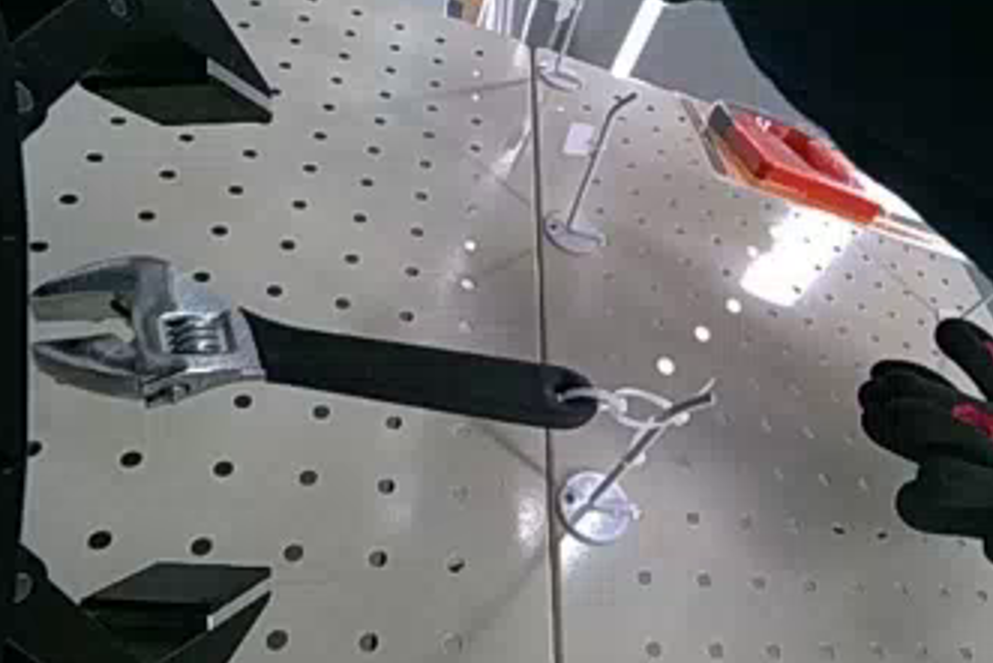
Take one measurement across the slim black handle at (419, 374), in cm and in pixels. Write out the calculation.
True size ≈ 9.6 cm
Opposite edges: (259, 346), (595, 406)
Apparent size = √((595 - 259)² + (406 - 346)²) = 341 px
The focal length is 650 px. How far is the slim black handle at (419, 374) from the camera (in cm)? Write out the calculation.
Distance from the camera = focal length × true size / apparent size = 650 × 9.6 / 341 = 18.3 cm
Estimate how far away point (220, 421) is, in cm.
24.2
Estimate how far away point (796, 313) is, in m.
0.432
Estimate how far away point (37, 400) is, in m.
0.222
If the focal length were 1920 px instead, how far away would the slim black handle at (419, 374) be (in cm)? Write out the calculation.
Distance from the camera = focal length × true size / apparent size = 1920 × 9.6 / 341 = 54.1 cm
